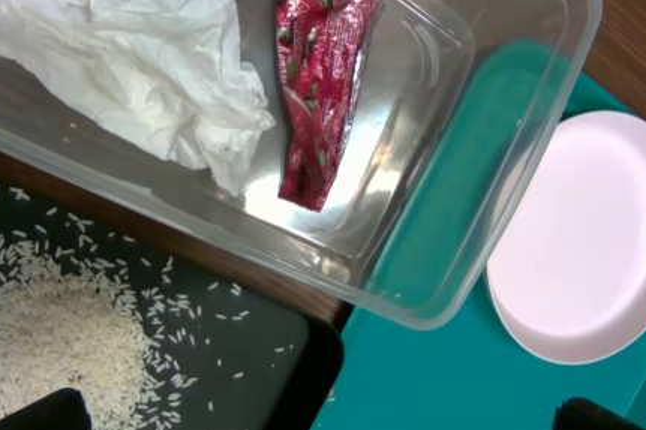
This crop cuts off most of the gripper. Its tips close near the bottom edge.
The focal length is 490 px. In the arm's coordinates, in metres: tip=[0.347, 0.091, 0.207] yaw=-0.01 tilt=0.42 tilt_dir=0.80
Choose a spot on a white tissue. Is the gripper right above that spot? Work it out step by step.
White tissue: pixel (123, 38)
Going straight down, the gripper lands at: (220, 248)
Offset right in the image ≈ -0.047 m
Offset up in the image ≈ 0.109 m
Image right, in the arm's axes = (cos(yaw), sin(yaw)) = (cos(-0.01), sin(-0.01)) = (1.000, -0.010)
Image up, in the arm's axes = (-sin(yaw), cos(yaw)) = (0.010, 1.000)
Move = offset right × image right + offset up × image up = -0.047 × (1.000, -0.010) + 0.109 × (0.010, 1.000) = (-0.046, 0.109) m
New position = tip + move = (0.347, 0.091) + (-0.046, 0.109) = (0.301, 0.200) m
Length of the move = √((-0.046)² + 0.109²) = 0.118 m
Lined up (within 0.02 m)? 0.118 ≥ 0.02, so no
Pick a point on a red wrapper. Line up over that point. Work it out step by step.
Red wrapper: pixel (327, 8)
Going straight down, the gripper lands at: (220, 248)
Offset right in the image ≈ 0.055 m
Offset up in the image ≈ 0.132 m
Image right, in the arm's axes = (cos(yaw), sin(yaw)) = (cos(-0.01), sin(-0.01)) = (1.000, -0.010)
Image up, in the arm's axes = (-sin(yaw), cos(yaw)) = (0.010, 1.000)
Move = offset right × image right + offset up × image up = 0.055 × (1.000, -0.010) + 0.132 × (0.010, 1.000) = (0.056, 0.131) m
New position = tip + move = (0.347, 0.091) + (0.056, 0.131) = (0.403, 0.222) m
Length of the move = √(0.056² + 0.131²) = 0.142 m
Lined up before moving (within 0.02 m)? 0.142 ≥ 0.02, so no
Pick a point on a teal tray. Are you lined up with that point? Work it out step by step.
Teal tray: pixel (433, 423)
Going straight down, the gripper lands at: (220, 248)
Offset right in the image ≈ 0.155 m
Offset up in the image ≈ -0.139 m
Image right, in the arm's axes = (cos(yaw), sin(yaw)) = (cos(-0.01), sin(-0.01)) = (1.000, -0.010)
Image up, in the arm's axes = (-sin(yaw), cos(yaw)) = (0.010, 1.000)
Move = offset right × image right + offset up × image up = 0.155 × (1.000, -0.010) + (-0.139) × (0.010, 1.000) = (0.154, -0.141) m
New position = tip + move = (0.347, 0.091) + (0.154, -0.141) = (0.501, -0.050) m
Length of the move = √(0.154² + (-0.141)²) = 0.209 m
Lined up (within 0.02 m)? 0.209 ≥ 0.02, so no
